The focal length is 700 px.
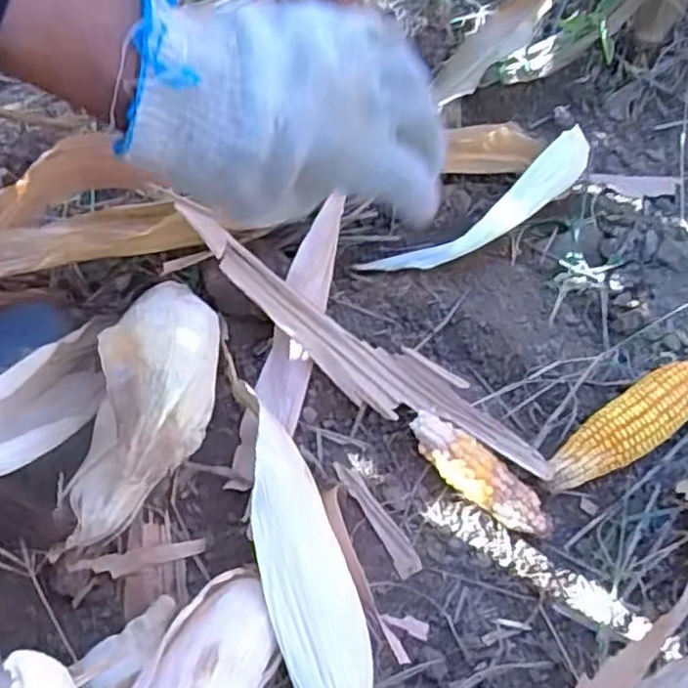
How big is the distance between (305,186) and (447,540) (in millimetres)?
285

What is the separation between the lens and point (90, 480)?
16.67 inches

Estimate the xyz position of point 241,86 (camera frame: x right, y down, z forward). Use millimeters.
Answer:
(-42, -106, 288)

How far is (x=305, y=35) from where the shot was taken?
0.30m

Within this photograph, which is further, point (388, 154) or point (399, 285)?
point (399, 285)

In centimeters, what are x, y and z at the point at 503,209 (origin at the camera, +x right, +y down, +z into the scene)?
(13.5, -11.4, 59.3)

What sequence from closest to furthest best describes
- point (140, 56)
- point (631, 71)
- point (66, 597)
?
point (140, 56)
point (66, 597)
point (631, 71)

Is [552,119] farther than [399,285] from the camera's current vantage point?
Yes

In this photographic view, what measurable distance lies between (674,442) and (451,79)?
1.295ft

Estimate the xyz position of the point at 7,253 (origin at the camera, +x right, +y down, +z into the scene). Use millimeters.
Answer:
(-239, -64, 499)

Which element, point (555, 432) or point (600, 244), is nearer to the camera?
point (555, 432)

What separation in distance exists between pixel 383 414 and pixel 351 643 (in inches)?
6.06

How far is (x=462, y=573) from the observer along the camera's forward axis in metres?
0.49

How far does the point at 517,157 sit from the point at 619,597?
401mm

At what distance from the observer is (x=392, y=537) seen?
488 mm

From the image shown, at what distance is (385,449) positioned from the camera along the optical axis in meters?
0.51

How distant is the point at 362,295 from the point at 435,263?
7.2 centimetres

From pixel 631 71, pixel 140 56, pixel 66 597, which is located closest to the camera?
pixel 140 56

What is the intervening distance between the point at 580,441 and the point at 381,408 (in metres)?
0.14

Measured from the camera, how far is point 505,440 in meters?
0.49

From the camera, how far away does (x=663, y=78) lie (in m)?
0.72

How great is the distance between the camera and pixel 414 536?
49.1 centimetres

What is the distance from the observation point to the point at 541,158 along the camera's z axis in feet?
1.95
